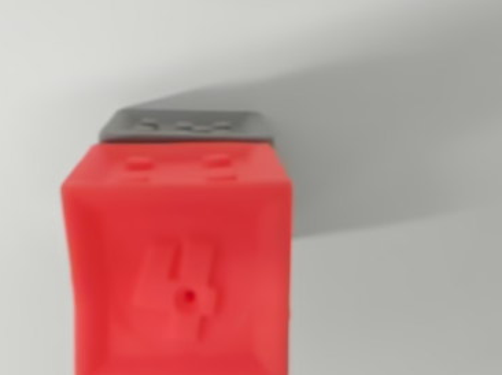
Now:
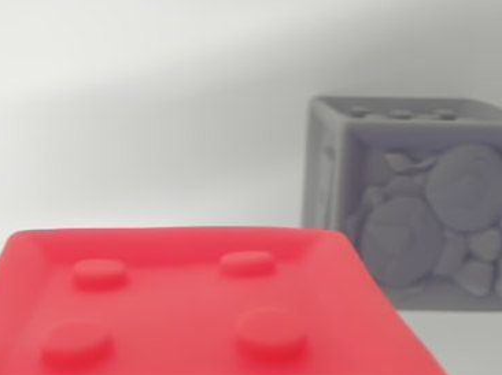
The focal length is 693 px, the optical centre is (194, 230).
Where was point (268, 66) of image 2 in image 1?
[77, 81]
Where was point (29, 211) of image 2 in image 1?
out of view
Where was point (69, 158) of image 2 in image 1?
out of view
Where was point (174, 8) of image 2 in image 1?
out of view
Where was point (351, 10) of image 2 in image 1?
[146, 33]
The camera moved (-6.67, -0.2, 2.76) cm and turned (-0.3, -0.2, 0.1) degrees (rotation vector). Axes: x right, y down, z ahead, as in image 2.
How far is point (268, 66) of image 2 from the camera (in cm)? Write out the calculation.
In image 1: (77, 81)
Lens distortion: small
With the camera's turn undone = (77, 81) rotated by (0.3, 0.2, -0.1) degrees = (79, 77)
Shift in x = 79 − 268 = -189 px
Pixels from centre = 79 − 194 = -115 px
Depth = (focal length × move right − pixels from centre × move ahead) ÷ shift = (693 × (-6.67) − (-115) × 2.76) ÷ (-189) = (-4622.31 − (-317.4)) ÷ (-189) = -4304.91 ÷ (-189) = 22.8 cm
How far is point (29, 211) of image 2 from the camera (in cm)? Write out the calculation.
In image 1: out of view, so can't triangulate
Depth ≈ 24.3 cm
